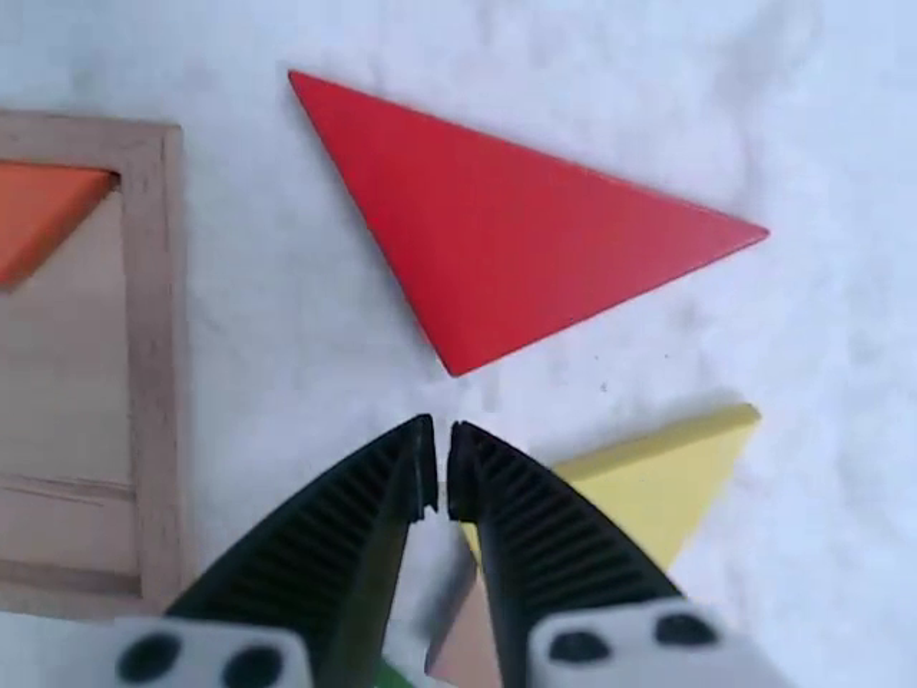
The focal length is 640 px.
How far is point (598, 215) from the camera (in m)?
0.121
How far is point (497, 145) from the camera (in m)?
0.119
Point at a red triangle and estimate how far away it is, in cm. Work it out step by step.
Position in the image: (516, 231)
Edges: (453, 376), (530, 148)
Size in pixels = sqrt((530 - 453)^2 + (376 - 148)^2) = 241 px
Real size ≈ 4.7 cm
Distance from the camera = focal length * real size / size in pixels = 640 * 4.7 / 241 = 12.5 cm
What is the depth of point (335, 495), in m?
0.103
